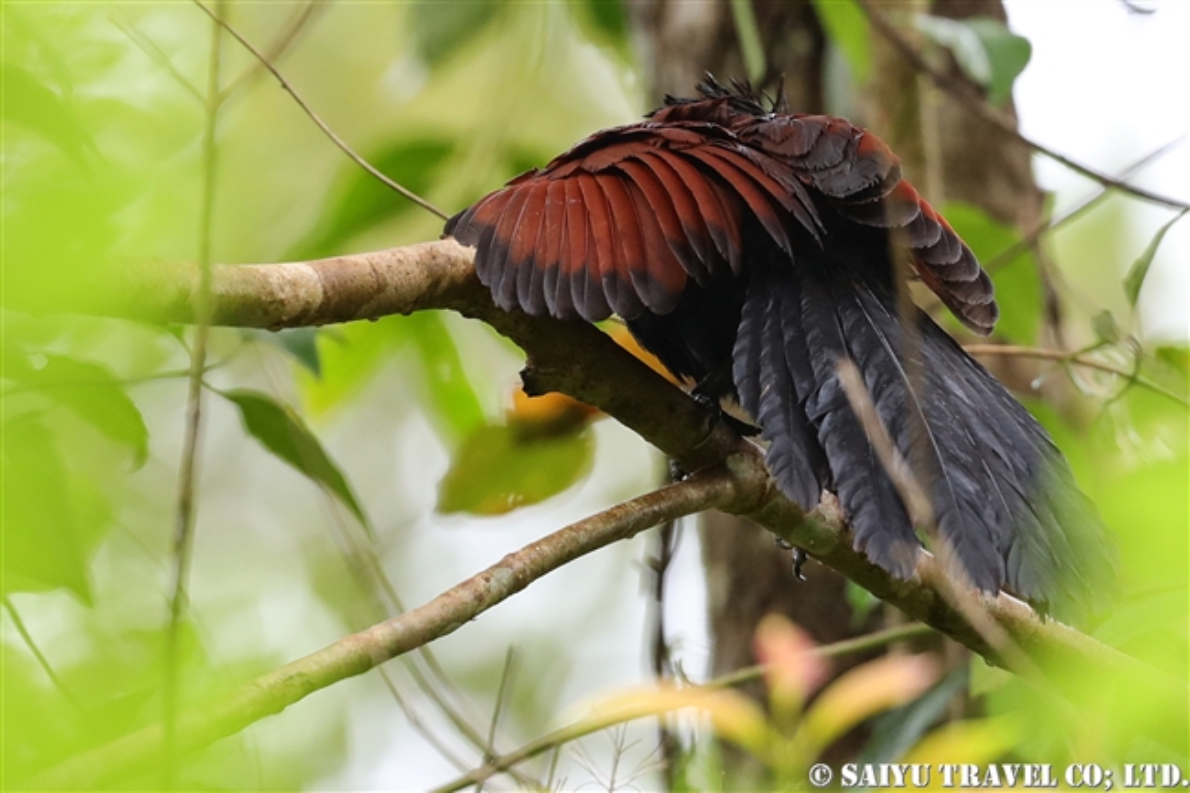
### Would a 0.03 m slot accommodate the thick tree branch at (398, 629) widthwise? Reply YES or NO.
YES

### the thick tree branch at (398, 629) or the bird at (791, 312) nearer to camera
The thick tree branch, I think.

